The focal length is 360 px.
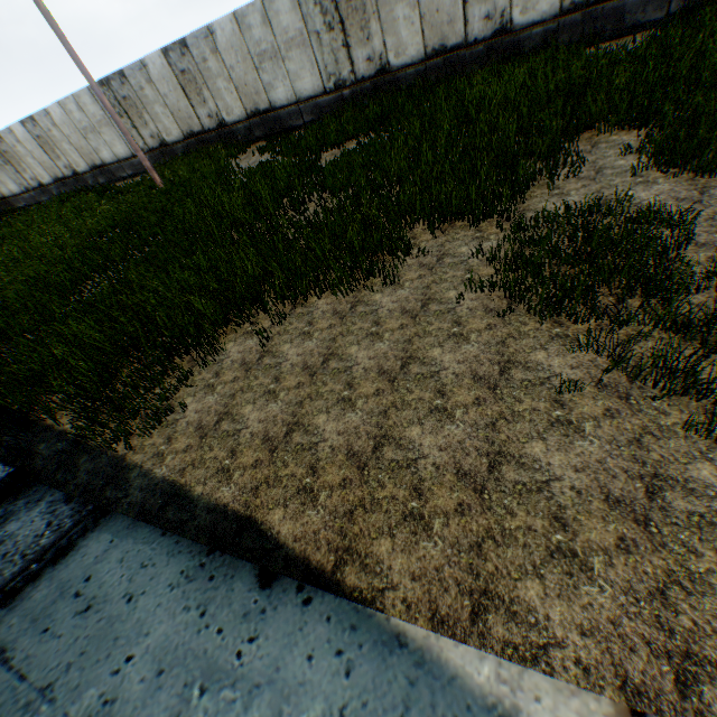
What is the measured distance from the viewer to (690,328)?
294 cm

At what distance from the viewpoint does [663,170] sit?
490cm

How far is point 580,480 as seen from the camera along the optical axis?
2590 millimetres

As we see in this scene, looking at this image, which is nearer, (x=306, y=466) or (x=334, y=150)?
(x=306, y=466)

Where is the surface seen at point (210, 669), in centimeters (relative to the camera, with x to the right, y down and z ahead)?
(-95, 199, 230)

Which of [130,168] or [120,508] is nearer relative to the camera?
[120,508]

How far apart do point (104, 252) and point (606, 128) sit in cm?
1171

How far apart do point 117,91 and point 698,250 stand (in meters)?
21.0

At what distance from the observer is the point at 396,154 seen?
24.8 feet

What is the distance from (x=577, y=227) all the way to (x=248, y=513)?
4.96m

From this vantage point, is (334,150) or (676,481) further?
(334,150)

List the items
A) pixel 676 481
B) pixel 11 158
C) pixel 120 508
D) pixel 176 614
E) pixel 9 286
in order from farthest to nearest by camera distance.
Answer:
pixel 11 158
pixel 9 286
pixel 120 508
pixel 176 614
pixel 676 481

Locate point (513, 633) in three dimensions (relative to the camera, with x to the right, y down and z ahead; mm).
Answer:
(923, 1636, 2133)

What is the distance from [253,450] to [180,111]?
17463mm

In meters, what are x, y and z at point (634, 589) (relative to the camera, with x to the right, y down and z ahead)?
(1.62, 1.36, 2.10)

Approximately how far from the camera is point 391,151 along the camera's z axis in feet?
27.1

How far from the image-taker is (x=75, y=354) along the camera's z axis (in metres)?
5.98

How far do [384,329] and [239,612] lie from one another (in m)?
3.06

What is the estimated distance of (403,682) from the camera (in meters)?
2.06

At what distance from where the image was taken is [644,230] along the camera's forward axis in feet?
13.1

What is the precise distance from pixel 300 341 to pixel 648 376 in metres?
3.62

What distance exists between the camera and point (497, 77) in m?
9.30

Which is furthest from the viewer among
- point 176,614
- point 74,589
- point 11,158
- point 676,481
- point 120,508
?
point 11,158
